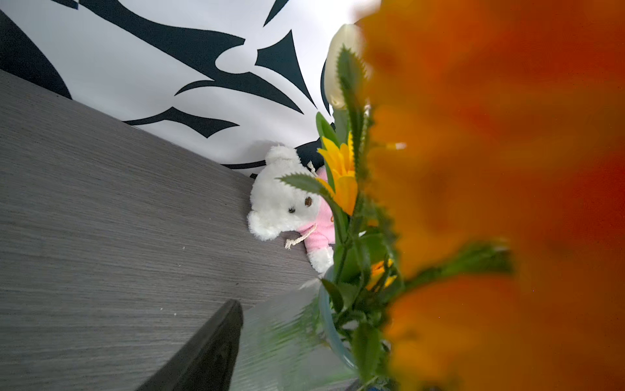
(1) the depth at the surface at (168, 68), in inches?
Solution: 11.6
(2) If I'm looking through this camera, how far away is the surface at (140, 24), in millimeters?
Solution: 257
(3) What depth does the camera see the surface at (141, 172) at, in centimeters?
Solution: 30.1
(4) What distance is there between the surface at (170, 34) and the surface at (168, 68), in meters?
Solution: 0.042
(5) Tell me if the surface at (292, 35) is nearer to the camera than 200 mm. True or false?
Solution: false
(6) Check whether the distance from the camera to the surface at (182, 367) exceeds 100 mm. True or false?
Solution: false
